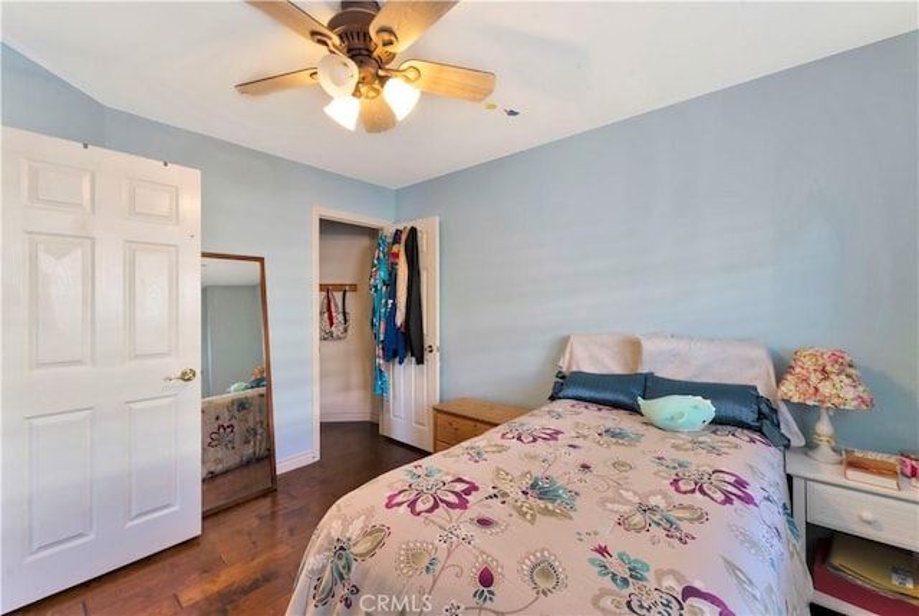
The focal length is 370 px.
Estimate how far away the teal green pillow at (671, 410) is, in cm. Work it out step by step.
Endpoints: (640, 412), (715, 412)
Real size ≈ 33.9 cm
Apparent size = 715 − 640 = 75 px
Depth = focal length × real size ÷ apparent size = 370 × 33.9 ÷ 75 = 167.2 cm
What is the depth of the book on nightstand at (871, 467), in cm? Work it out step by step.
Endpoints: (843, 463), (900, 473)
Real size ≈ 23.3 cm
Apparent size = √((900 − 843)² + (473 − 463)²) = 58 px
Depth = focal length × real size ÷ apparent size = 370 × 23.3 ÷ 58 = 148.6 cm
